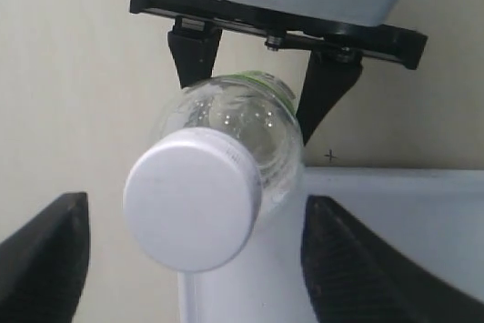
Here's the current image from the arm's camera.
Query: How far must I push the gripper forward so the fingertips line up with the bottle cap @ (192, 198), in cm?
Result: 0.6 cm
